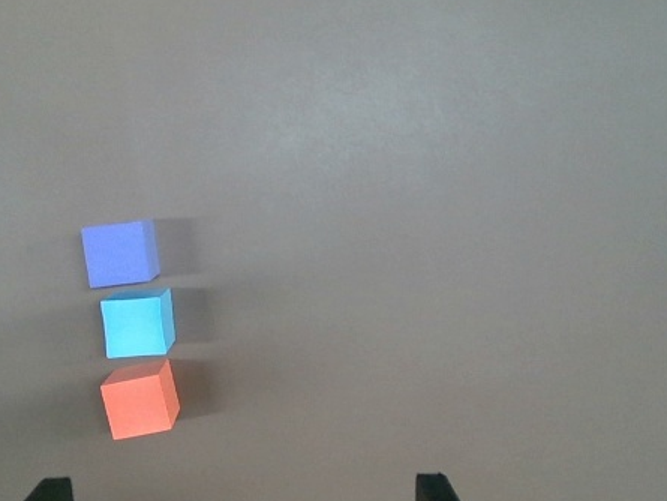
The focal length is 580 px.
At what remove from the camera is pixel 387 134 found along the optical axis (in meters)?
0.64

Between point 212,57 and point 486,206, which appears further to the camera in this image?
point 486,206

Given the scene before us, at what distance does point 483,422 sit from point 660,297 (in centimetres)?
24.4

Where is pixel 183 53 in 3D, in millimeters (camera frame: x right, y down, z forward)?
(-158, -207, 604)

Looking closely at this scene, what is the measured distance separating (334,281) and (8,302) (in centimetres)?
36.5

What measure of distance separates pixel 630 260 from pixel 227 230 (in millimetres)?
452

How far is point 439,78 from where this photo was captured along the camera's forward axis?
2.081ft

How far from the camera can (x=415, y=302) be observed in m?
0.66

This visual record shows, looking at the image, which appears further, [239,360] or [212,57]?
[239,360]

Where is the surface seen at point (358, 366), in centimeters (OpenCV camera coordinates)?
(2.8, 13.3, 66.1)

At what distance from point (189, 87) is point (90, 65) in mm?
106

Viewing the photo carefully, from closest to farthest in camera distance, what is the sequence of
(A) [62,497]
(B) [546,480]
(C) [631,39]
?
1. (A) [62,497]
2. (C) [631,39]
3. (B) [546,480]

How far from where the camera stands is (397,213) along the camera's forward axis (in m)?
0.65

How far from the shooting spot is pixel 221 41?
60.7 centimetres

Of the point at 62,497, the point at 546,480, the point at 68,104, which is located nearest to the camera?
the point at 62,497

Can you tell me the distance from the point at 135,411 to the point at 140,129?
0.30 meters

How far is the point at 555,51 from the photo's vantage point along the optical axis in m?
0.64

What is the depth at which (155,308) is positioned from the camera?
22.56 inches

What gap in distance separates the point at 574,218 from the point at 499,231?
0.278 feet

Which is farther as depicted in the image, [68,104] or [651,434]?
[651,434]

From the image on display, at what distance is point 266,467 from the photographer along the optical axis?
2.177 feet

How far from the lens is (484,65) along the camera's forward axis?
637 mm

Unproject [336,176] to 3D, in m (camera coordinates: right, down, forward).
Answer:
(0.002, -0.080, 0.635)
